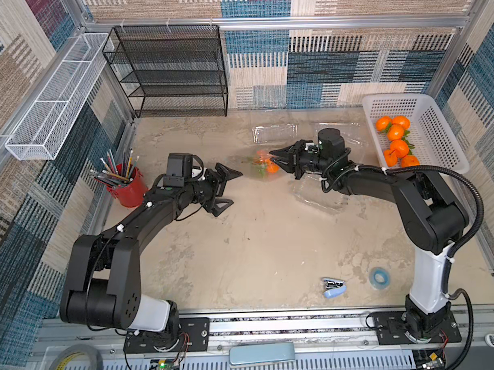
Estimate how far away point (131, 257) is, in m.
0.446
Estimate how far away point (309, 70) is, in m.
1.131
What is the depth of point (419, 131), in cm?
114.5
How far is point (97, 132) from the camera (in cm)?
104.1
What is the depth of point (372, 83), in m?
1.187
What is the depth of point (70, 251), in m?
0.886
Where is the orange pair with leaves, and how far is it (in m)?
(384, 123), 1.109 m
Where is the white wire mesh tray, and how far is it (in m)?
(42, 132), 0.717 m
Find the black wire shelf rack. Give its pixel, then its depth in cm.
(167, 71), 112.5 cm
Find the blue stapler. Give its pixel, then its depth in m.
(334, 288), 0.799 m
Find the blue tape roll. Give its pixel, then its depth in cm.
(379, 278), 83.0 cm
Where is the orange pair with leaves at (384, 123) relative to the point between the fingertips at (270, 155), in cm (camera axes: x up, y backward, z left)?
10.8, -19.2, -41.3
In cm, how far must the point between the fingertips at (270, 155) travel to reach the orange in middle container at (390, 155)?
41.8
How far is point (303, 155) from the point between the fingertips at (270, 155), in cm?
11.1
